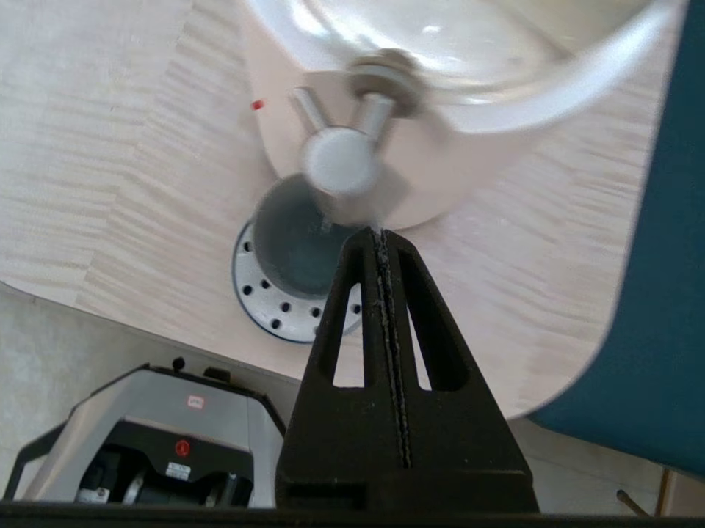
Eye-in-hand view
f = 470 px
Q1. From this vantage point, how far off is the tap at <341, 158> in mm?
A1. 158 millimeters

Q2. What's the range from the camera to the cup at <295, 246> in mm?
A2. 269 millimeters

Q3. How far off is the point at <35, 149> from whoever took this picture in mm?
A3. 409 millimeters

